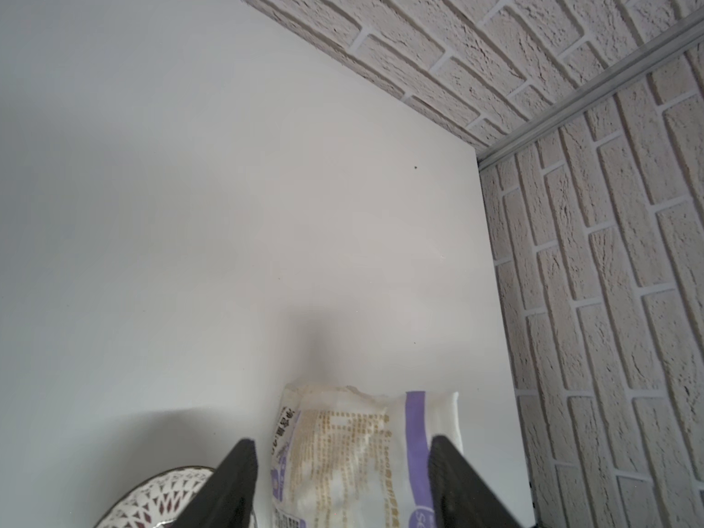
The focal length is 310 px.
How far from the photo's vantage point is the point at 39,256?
23.6cm

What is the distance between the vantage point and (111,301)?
255mm

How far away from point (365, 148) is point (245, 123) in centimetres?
19.6

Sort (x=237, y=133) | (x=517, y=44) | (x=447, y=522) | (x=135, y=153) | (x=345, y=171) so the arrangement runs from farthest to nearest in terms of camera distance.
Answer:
1. (x=517, y=44)
2. (x=345, y=171)
3. (x=237, y=133)
4. (x=135, y=153)
5. (x=447, y=522)

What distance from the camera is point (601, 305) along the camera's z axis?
543 millimetres

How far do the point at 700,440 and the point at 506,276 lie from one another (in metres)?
0.359

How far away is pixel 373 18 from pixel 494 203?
0.467m

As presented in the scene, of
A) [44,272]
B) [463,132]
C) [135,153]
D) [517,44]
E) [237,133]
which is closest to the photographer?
[44,272]

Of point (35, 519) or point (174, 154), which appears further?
point (174, 154)

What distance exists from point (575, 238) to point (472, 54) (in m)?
0.368

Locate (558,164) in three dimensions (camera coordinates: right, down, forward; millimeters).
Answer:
(424, -191, 641)

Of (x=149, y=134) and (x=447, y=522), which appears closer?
(x=447, y=522)

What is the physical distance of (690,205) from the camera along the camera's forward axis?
1.561ft

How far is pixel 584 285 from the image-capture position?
57.0cm

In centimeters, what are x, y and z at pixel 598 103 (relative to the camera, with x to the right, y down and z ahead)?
(46.7, -28.5, 59.7)

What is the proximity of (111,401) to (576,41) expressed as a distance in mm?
749

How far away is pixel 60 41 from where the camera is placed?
286 mm

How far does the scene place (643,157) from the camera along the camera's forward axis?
1.742ft

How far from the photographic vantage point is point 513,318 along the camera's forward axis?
0.663m

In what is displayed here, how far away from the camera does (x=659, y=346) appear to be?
1.565ft

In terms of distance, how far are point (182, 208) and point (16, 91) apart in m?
0.149

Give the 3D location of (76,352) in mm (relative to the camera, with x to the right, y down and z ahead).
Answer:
(-215, 65, 234)

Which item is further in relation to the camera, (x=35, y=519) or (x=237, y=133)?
(x=237, y=133)
